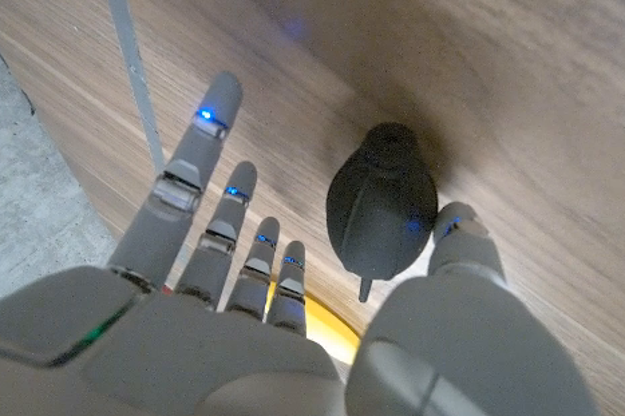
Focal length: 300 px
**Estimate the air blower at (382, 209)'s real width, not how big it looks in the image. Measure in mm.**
50

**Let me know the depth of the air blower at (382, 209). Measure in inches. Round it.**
5

